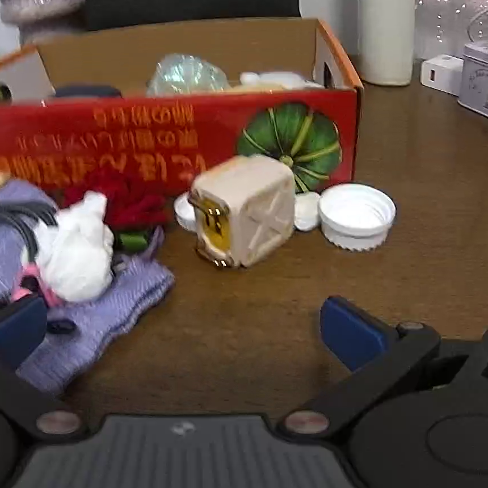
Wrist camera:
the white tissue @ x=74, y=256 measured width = 3.5 centimeters
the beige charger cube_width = 4.9 centimeters
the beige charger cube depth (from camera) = 18.3 centimeters
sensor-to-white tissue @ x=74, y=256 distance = 17.6 centimeters
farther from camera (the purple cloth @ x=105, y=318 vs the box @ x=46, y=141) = The box
